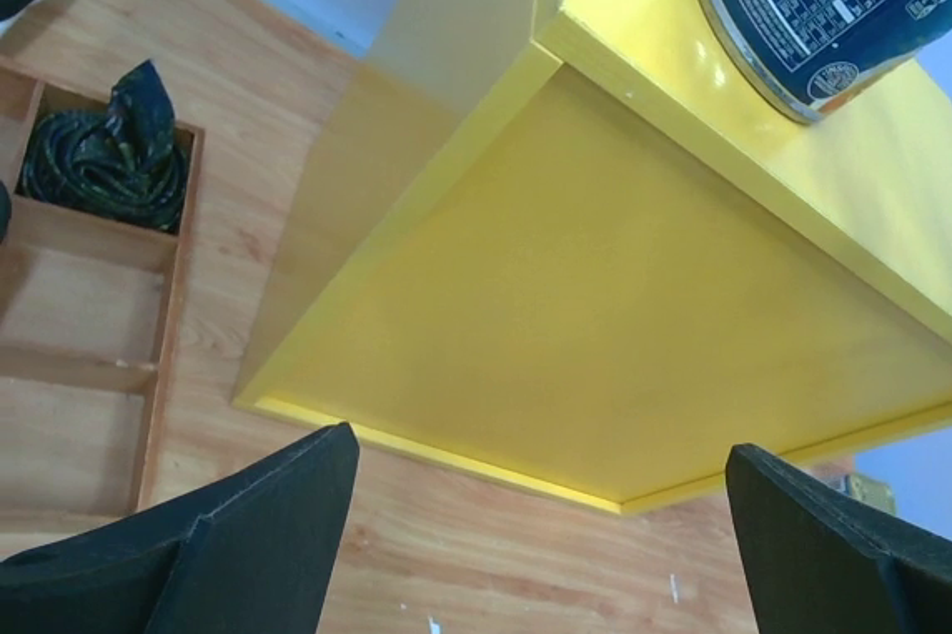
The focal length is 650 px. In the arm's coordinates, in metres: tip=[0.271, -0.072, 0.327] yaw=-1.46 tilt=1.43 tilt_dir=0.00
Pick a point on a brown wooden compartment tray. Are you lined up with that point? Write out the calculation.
Brown wooden compartment tray: at (90, 287)
Going straight down, the gripper lands at: (216, 614)
Gap right in the picture ≈ -0.120 m
Gap up in the picture ≈ 0.173 m
Picture right, in the arm's axes = (cos(yaw), sin(yaw)) = (cos(-1.46), sin(-1.46)) = (0.111, -0.994)
Picture up, in the arm's axes = (-sin(yaw), cos(yaw)) = (0.994, 0.111)
Move = gap right × picture right + gap up × picture up = -0.120 × (0.111, -0.994) + 0.173 × (0.994, 0.111) = (0.159, 0.138) m
Goal = tip + move = (0.271, -0.072) + (0.159, 0.138) = (0.430, 0.066) m
Length of the move = √(0.159² + 0.138²) = 0.211 m
Lined up (within 0.02 m)? 0.211 ≥ 0.02, so no
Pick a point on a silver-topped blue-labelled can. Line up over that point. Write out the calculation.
Silver-topped blue-labelled can: at (811, 30)
Going straight down, the gripper lands at: (216, 614)
Gap right in the picture ≈ 0.069 m
Gap up in the picture ≈ 0.154 m
Picture right, in the arm's axes = (cos(yaw), sin(yaw)) = (cos(-1.46), sin(-1.46)) = (0.111, -0.994)
Picture up, in the arm's axes = (-sin(yaw), cos(yaw)) = (0.994, 0.111)
Move = gap right × picture right + gap up × picture up = 0.069 × (0.111, -0.994) + 0.154 × (0.994, 0.111) = (0.161, -0.051) m
Goal = tip + move = (0.271, -0.072) + (0.161, -0.051) = (0.432, -0.123) m
Length of the move = √(0.161² + (-0.051)²) = 0.169 m
Lined up before the move (within 0.02 m)? 0.169 ≥ 0.02, so no
